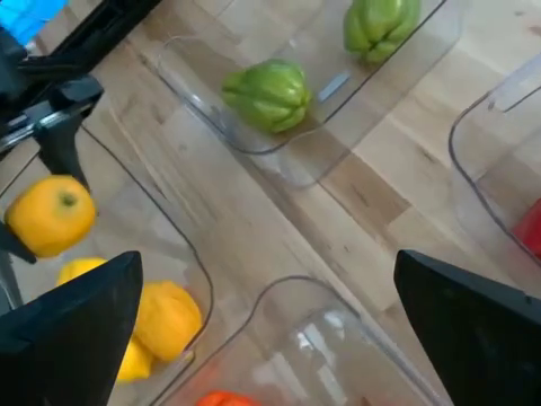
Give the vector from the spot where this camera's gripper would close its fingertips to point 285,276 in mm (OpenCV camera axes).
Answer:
(12, 49, 229)

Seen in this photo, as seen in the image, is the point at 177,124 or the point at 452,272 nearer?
the point at 452,272

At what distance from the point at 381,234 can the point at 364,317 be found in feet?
0.236

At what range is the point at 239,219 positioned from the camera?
0.372 meters

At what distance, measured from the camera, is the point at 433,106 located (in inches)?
13.57

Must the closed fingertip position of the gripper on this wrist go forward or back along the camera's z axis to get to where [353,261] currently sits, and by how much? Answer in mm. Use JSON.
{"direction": "forward", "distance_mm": 215}

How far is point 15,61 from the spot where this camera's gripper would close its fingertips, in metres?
0.208

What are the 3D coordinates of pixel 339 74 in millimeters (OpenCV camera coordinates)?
(71, -132, 385)

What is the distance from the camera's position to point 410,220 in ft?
1.049

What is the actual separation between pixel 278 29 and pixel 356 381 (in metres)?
0.377

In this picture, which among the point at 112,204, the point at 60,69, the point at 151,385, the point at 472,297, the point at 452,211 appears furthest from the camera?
the point at 60,69

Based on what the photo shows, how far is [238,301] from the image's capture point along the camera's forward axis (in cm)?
34.5

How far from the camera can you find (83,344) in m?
0.071

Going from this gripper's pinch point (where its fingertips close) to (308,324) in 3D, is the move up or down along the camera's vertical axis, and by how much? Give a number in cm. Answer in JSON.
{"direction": "down", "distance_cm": 8.6}

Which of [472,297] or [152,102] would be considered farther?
[152,102]

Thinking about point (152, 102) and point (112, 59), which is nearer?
point (152, 102)

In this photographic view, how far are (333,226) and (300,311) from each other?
8.2 cm

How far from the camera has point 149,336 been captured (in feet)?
1.006

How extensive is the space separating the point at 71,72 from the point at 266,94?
1.174ft

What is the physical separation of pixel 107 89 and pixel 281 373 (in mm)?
435

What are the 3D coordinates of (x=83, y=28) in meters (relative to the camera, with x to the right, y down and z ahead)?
(-0.282, -0.264, 0.530)

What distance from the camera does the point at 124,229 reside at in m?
0.415

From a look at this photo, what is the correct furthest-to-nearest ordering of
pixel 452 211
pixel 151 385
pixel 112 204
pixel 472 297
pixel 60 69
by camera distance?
pixel 60 69, pixel 112 204, pixel 151 385, pixel 452 211, pixel 472 297

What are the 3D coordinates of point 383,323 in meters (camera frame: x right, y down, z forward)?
(0.091, 0.097, 0.302)

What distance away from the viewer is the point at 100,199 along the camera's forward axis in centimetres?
44.3

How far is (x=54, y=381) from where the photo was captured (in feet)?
0.201

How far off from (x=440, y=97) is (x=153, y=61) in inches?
14.06
